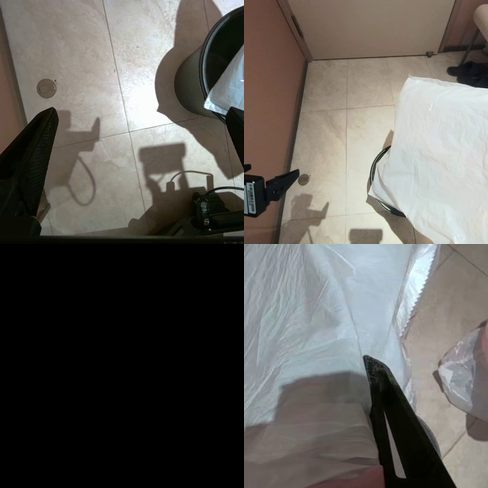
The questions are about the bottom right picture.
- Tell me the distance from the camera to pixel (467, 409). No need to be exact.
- 814 millimetres.
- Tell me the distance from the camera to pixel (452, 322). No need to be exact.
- 872 millimetres.
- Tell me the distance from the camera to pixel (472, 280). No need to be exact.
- 898 millimetres.
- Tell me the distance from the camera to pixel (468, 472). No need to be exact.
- 798 millimetres.
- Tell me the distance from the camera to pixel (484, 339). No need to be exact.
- 745 millimetres.
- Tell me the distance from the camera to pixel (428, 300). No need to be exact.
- 897 millimetres.
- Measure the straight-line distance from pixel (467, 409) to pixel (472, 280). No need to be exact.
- 315 millimetres.
